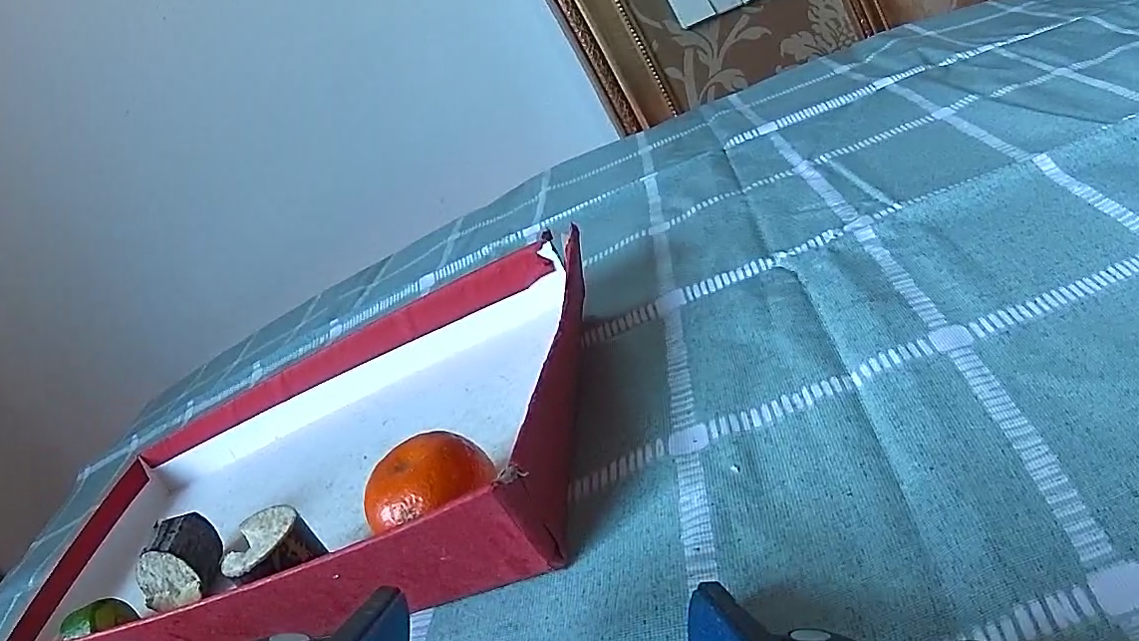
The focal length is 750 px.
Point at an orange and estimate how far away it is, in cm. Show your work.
Pixel: (428, 480)
Edges: (363, 501), (482, 448)
Span in the image = √((482 − 363)² + (501 − 448)²) = 130 px
Actual span ≈ 4.3 cm
Distance = focal length × actual span / span in the image = 750 × 4.3 / 130 = 24.8 cm
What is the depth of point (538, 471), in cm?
21.9
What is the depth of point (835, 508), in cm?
17.7
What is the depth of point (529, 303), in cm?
36.8
